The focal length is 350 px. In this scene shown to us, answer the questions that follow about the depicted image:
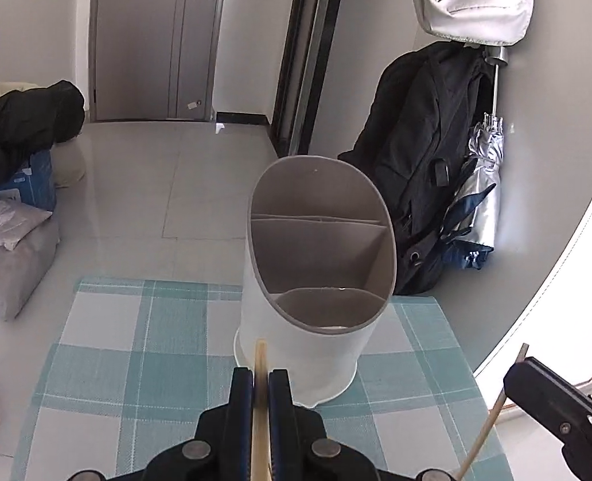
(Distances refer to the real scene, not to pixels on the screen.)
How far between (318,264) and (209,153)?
5.591ft

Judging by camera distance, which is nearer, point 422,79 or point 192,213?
point 422,79

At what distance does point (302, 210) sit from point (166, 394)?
19.1 centimetres

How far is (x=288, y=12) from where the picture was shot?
192.7 centimetres

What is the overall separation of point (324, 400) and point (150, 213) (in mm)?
1151

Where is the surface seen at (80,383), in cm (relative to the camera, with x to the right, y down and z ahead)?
(-18.5, 11.8, 24.5)

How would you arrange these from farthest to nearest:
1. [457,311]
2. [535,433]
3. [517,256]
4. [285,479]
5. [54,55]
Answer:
[54,55]
[535,433]
[457,311]
[517,256]
[285,479]

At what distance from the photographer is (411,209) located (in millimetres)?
499

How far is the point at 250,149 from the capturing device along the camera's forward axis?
1.990 metres

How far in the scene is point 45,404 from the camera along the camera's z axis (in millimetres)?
216

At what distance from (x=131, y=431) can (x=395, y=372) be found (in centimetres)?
25.7

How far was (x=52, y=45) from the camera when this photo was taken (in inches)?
54.67

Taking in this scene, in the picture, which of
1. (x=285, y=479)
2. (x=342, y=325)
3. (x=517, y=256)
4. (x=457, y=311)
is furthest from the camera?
(x=457, y=311)

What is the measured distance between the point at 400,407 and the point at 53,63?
2186mm

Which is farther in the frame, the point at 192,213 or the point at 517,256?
the point at 192,213

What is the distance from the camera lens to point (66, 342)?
0.274 metres

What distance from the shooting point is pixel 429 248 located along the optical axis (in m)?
0.511

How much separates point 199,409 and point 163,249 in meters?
0.907

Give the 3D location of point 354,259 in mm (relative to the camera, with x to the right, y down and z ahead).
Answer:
(47, 14, 278)

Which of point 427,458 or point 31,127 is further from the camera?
point 31,127

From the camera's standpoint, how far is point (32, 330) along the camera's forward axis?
706 millimetres

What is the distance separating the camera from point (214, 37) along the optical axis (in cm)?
199.6

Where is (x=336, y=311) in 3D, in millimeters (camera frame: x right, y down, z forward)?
(29, 49, 242)
